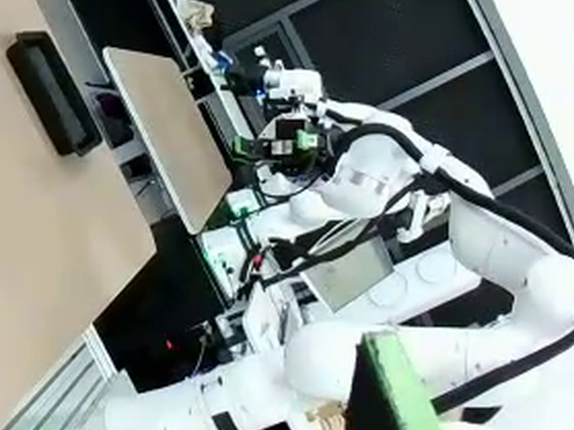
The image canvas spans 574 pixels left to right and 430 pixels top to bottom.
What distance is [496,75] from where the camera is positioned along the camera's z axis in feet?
16.048

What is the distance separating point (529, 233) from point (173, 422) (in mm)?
581

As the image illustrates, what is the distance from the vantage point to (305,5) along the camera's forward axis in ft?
15.913

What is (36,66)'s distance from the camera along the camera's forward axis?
36.82 inches

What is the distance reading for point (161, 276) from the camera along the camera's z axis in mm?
2068

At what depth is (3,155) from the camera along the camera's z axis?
779mm

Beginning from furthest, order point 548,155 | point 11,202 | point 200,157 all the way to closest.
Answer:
point 548,155, point 200,157, point 11,202

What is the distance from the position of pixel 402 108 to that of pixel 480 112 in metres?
0.544

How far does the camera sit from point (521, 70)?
4.695 meters

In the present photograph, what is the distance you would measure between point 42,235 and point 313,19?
169.68 inches

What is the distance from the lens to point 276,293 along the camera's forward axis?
2693 mm

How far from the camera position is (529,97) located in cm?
478.3

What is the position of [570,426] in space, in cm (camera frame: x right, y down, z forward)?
(161.1, 118.5, 387.9)

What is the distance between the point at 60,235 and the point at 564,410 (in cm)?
387.8

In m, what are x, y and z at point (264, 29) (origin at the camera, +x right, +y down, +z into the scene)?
(-0.134, -1.234, 4.893)

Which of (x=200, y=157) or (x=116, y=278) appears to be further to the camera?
(x=200, y=157)

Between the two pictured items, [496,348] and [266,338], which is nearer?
[496,348]

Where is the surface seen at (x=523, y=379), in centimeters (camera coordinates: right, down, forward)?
(33.5, 23.1, 99.9)

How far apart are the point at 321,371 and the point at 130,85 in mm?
1400

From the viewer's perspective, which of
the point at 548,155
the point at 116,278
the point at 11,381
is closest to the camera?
the point at 11,381

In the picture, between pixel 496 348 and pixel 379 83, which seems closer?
pixel 496 348

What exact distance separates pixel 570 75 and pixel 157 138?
134.37 inches

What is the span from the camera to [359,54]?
4909mm
